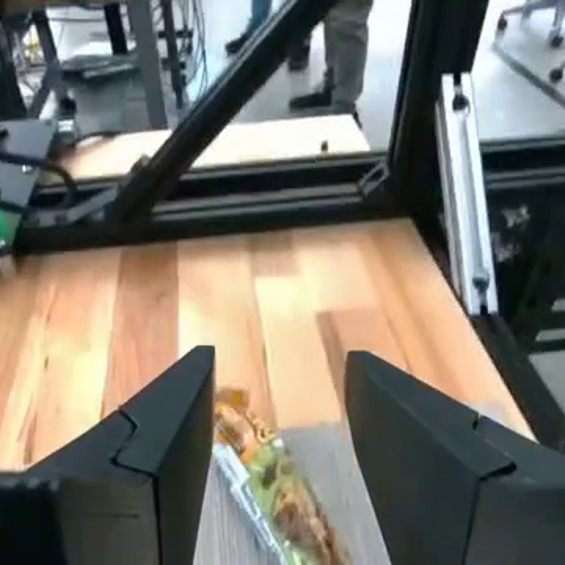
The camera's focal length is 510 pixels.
The gap from the gripper tips to the tan-green wrapped granola bar near column 270, row 477 is around 0.130 m.
